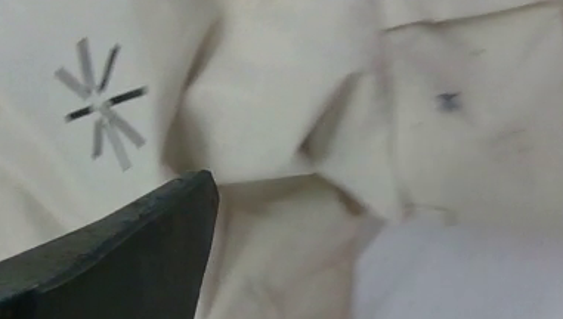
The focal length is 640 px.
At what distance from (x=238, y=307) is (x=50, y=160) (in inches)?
4.73

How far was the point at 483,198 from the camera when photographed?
0.252m

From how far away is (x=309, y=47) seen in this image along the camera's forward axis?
0.254m

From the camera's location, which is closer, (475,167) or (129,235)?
(129,235)

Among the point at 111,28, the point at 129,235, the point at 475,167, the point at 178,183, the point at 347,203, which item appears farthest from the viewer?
the point at 347,203

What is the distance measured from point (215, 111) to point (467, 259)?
17.4 centimetres

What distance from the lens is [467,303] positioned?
1.140 feet

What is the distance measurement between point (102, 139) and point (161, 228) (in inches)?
6.54

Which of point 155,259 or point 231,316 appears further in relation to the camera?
point 231,316

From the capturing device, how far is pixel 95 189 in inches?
11.67

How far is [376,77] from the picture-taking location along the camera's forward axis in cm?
24.8

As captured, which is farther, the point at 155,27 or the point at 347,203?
the point at 347,203

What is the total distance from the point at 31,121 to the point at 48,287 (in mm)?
243

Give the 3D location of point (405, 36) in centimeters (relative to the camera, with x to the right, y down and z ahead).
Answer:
(5.1, -5.1, 25.5)

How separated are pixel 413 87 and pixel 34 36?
16.1 cm

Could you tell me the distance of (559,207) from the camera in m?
0.248

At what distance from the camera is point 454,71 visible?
251 mm

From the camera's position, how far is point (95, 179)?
0.293 m

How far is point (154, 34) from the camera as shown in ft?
0.857

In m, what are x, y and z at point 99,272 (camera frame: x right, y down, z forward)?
(-0.025, 0.016, 0.100)

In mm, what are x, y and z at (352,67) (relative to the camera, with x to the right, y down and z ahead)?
(28, -36, 248)

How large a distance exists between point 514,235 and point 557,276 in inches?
1.29

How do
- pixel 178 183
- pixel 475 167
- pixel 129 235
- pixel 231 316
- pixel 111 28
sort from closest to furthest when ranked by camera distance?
1. pixel 129 235
2. pixel 178 183
3. pixel 475 167
4. pixel 111 28
5. pixel 231 316
